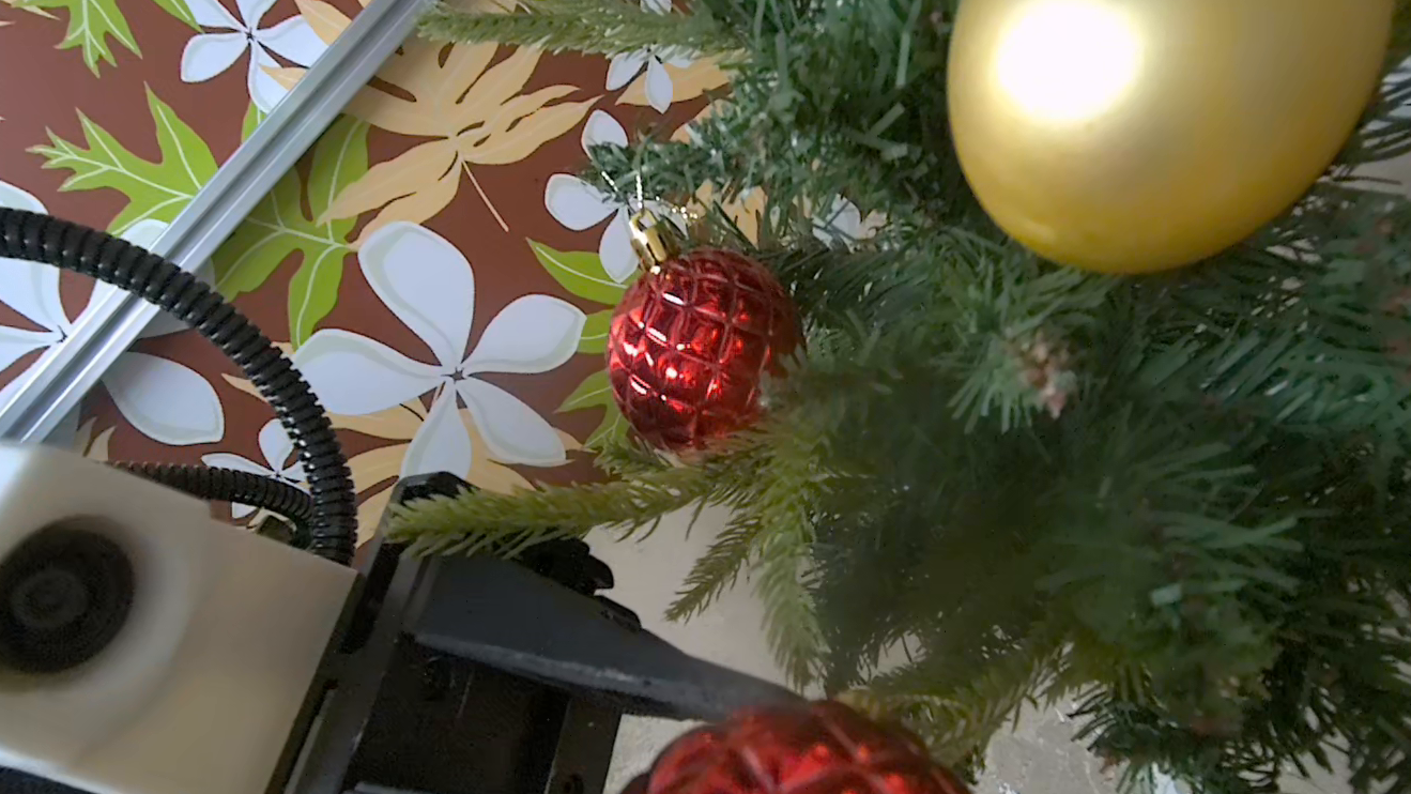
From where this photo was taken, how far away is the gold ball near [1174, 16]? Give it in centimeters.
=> 8.8 cm
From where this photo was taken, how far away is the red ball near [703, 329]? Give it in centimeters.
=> 18.1 cm
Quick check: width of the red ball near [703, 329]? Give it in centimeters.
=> 5.2 cm
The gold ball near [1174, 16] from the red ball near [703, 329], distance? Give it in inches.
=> 4.6 in
